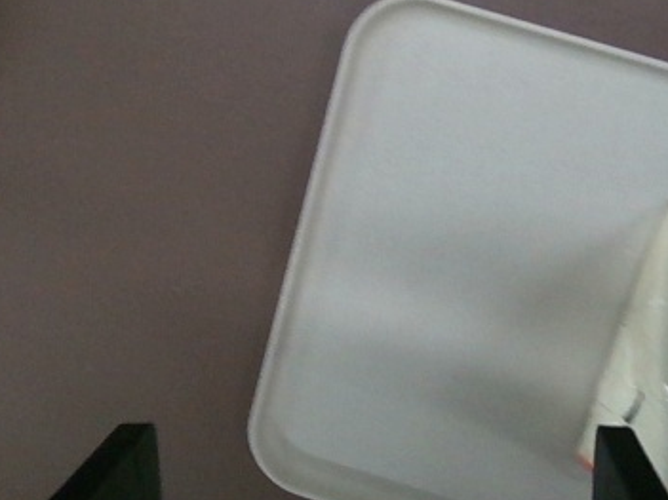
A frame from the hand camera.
Estimate how far the tray @ x=451, y=246 lies from point x=575, y=485 in the physical scene. Round it. Don't use digits. -> Fourteen centimetres.
What is the depth value of the tray @ x=451, y=246? Round it. Don't use digits. -> Thirty-seven centimetres.
How far apart are point x=295, y=331 and point x=177, y=135 in real space, point to point? Round it. Don't use digits. -> Twelve centimetres.
Depth to point x=575, y=485, please. Round it. Don't use digits. -> Thirty-eight centimetres.
For this image, determine the depth of point x=177, y=135. Round it. Don't use digits. -> Thirty-nine centimetres.
Quick one: depth of point x=295, y=331? Round it. Don't use digits. -> Forty centimetres.
